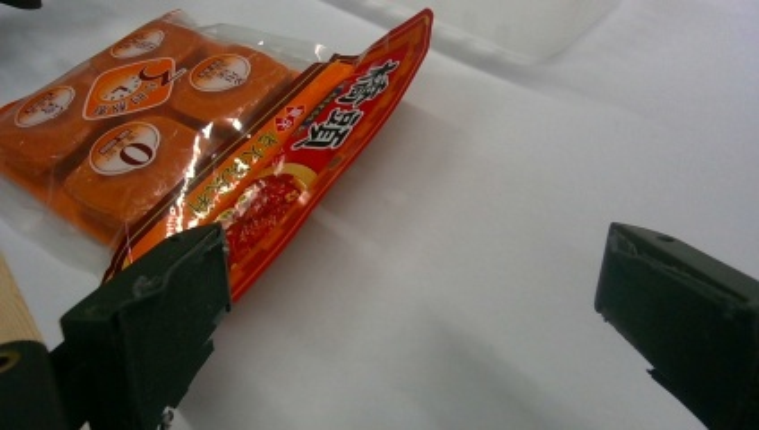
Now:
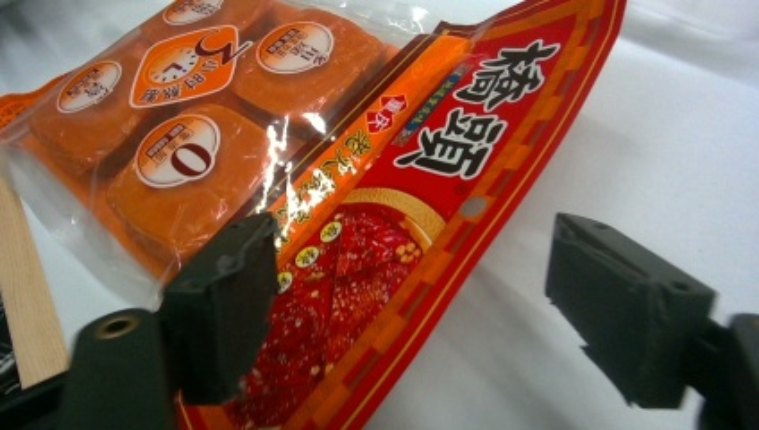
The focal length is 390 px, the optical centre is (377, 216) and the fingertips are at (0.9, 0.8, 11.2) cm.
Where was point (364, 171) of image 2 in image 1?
[271, 156]
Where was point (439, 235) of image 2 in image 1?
[312, 182]
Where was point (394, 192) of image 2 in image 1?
[289, 165]
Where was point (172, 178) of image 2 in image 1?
[121, 167]
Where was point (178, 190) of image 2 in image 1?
[125, 176]
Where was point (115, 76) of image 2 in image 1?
[69, 97]
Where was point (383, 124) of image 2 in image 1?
[287, 125]
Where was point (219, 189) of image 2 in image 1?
[159, 173]
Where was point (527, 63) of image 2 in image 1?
[381, 75]
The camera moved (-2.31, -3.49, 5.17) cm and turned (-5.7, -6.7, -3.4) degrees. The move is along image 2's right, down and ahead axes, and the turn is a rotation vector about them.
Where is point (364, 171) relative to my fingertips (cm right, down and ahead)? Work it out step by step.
Match in image 1: (271, 156)
Lens distortion: small
Corrected for the turn = (271, 156) rotated by (5.7, 6.7, 3.4) degrees = (322, 113)
Parallax in y = 113 - 171 = -58 px
Pixels from centre = 113 - 216 = -103 px
Depth = (focal length * move down - pixels from centre * move ahead) / parallax = (390 * (-3.49) - (-103) * 5.17) / (-58) = (-1361.1 - (-532.51)) / (-58) = -828.59 / (-58) = 14.3 cm
Right of the camera = (x - centre x) * depth / focal length = (364 - 377) * 14.3 / 390 = -0.5 cm
Down from the camera = (y - centre y) * depth / focal length = (171 - 216) * 14.3 / 390 = -1.6 cm
Offset = (right, down, depth) - fingertips = (-0.5, -1.6, 14.3) - (0.9, 0.8, 11.2) = (-1.4, -2.4, 3.1) cm
Between the fingers? no
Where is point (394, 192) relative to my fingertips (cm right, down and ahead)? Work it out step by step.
Match in image 1: (289, 165)
Lens distortion: small
Corrected for the turn = (289, 165) rotated by (5.7, 6.7, 3.4) degrees = (339, 122)
Parallax in y = 122 - 192 = -70 px
Pixels from centre = 122 - 216 = -94 px
Depth = (focal length * move down - pixels from centre * move ahead) / parallax = (390 * (-3.49) - (-94) * 5.17) / (-70) = (-1361.1 - (-485.98)) / (-70) = -875.12 / (-70) = 12.5 cm
Right of the camera = (x - centre x) * depth / focal length = (394 - 377) * 12.5 / 390 = 0.5 cm
Down from the camera = (y - centre y) * depth / focal length = (192 - 216) * 12.5 / 390 = -0.8 cm
Offset = (right, down, depth) - fingertips = (0.5, -0.8, 12.5) - (0.9, 0.8, 11.2) = (-0.4, -1.6, 1.3) cm
Between the fingers? no
